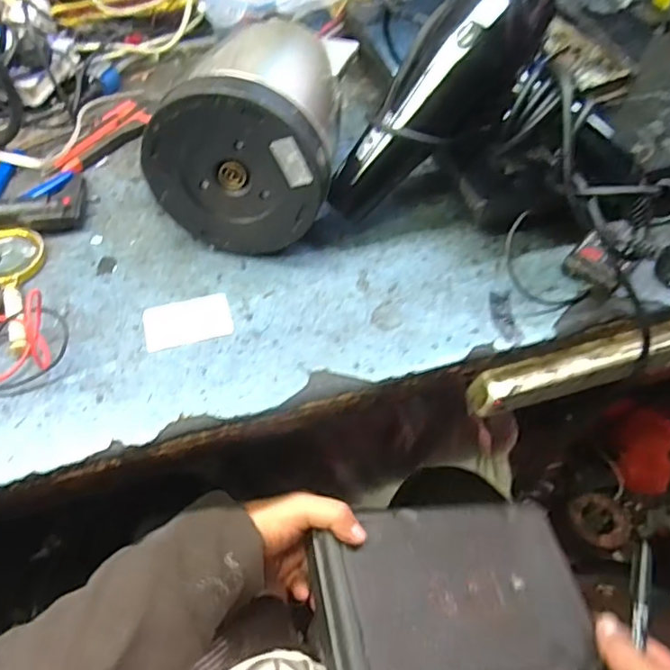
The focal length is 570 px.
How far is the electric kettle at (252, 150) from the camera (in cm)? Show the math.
Endpoints: (255, 21), (253, 255)
Real span ≈ 21.2 cm
Apparent span = √((255 - 253)² + (255 - 21)²) = 234 px
Distance from the camera = focal length · real span / apparent span = 570 · 21.2 / 234 = 51.6 cm
